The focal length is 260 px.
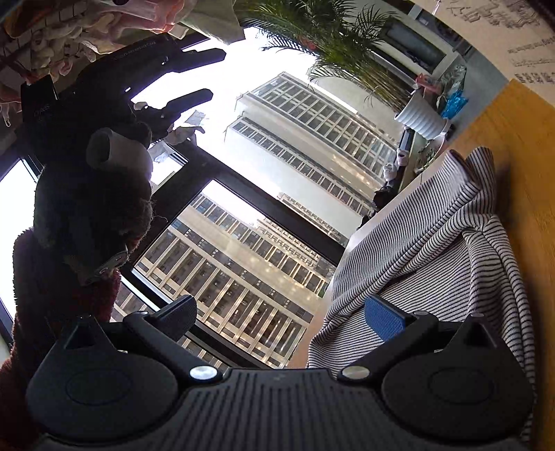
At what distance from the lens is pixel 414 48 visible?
8.410 feet

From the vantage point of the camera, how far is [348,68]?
1733 mm

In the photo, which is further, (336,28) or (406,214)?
(336,28)

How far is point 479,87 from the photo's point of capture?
55.72 inches

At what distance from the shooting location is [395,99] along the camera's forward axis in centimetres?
169.9

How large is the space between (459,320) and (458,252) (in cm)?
7.6

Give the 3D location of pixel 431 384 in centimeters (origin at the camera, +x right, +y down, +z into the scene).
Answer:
(3.5, 3.5, 4.5)

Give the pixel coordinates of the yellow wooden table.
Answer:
(523, 166)

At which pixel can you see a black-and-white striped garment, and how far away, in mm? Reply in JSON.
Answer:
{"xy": [433, 264], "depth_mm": 236}

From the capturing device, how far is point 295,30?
5.519ft

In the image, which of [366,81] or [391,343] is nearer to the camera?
[391,343]

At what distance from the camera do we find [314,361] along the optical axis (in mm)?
337

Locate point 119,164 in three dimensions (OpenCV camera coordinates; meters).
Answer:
(-0.105, -0.046, 0.142)

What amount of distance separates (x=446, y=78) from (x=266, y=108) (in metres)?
2.44

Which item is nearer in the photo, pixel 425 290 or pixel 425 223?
pixel 425 290

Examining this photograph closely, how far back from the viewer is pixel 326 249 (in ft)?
4.17

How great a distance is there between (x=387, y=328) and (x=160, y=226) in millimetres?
1132

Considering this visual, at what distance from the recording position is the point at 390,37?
2665 mm

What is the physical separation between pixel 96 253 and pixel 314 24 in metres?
2.21
